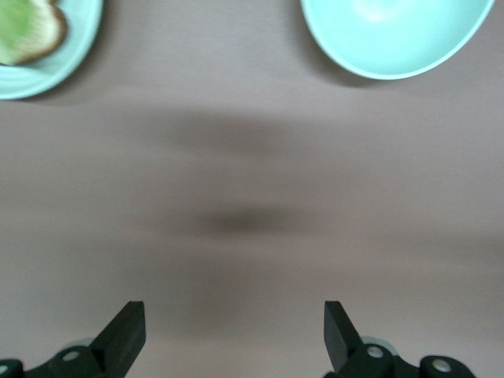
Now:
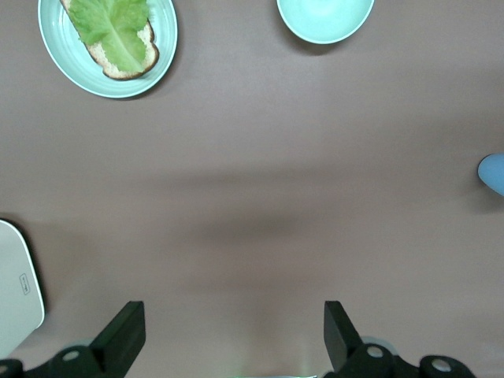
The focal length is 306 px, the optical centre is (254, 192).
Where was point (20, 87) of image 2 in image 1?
out of view
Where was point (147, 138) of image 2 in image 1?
[41, 169]
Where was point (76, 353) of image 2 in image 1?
on the gripper
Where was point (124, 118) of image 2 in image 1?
out of view
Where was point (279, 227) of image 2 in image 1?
[240, 329]
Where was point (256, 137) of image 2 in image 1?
[225, 199]
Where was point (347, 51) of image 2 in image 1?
[402, 90]
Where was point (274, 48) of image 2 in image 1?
[280, 60]
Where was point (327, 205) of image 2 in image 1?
[316, 309]
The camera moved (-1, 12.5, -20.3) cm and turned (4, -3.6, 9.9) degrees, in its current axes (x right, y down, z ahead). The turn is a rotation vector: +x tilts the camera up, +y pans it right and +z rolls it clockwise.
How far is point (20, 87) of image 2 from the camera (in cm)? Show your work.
Match in image 1: out of view, so can't triangulate
Depth by eye ~ 49.0 cm
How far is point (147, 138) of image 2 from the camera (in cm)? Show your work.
Match in image 1: (41, 169)
Lens distortion: small
With the camera's turn undone = (41, 169) rotated by (-4, 3.6, -9.9) degrees = (69, 225)
Shift in y = 225 - 138 = 87 px
Pixels from centre = 225 - 192 = 33 px
Depth = (focal length * move down - pixels from centre * move ahead) / shift = (306 * 12.5 - 33 * (-20.3)) / 87 = (3825 - (-669.9)) / 87 = 4494.9 / 87 = 51.7 cm
